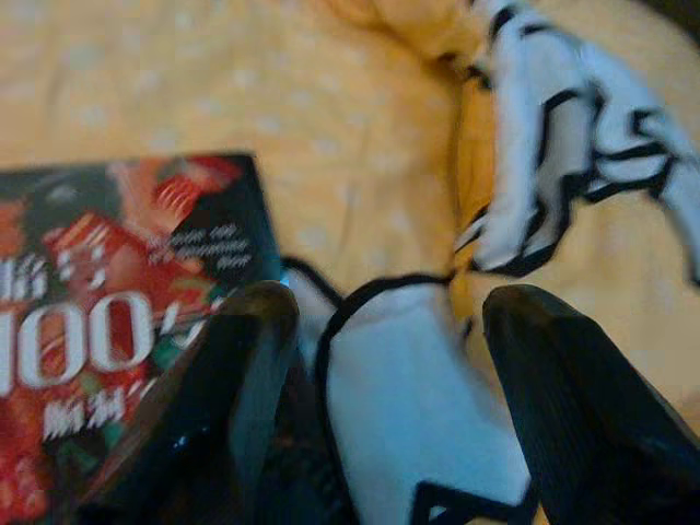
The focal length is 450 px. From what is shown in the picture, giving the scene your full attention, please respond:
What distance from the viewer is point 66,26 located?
0.191 metres

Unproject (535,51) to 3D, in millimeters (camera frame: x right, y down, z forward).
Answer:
(77, -92, 189)

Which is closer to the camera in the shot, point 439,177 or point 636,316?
point 636,316

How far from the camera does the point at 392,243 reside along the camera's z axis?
174mm

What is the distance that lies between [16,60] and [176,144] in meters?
0.076

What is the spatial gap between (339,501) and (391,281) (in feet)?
0.246

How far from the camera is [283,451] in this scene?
0.411ft

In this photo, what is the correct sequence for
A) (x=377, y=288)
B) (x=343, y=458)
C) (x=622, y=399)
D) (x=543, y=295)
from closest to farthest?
(x=622, y=399) < (x=543, y=295) < (x=343, y=458) < (x=377, y=288)

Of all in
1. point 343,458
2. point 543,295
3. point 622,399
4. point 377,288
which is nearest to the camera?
point 622,399

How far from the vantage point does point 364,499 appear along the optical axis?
0.127 meters

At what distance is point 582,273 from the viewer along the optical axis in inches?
6.04

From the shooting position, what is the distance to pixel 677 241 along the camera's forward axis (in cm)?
16.0

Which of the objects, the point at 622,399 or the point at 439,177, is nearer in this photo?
the point at 622,399

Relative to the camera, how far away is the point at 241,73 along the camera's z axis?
201 mm

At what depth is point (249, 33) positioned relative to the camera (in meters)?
0.216

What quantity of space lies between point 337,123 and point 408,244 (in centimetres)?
6.8

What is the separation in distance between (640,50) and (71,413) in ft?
1.298

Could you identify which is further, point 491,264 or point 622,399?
point 491,264

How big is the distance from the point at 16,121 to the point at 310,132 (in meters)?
0.110

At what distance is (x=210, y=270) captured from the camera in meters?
0.145

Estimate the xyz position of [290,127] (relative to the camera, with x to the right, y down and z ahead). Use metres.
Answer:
(-0.029, -0.060, 0.192)

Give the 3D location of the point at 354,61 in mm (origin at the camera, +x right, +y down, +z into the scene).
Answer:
(-1, -101, 220)

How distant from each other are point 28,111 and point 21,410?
113 mm
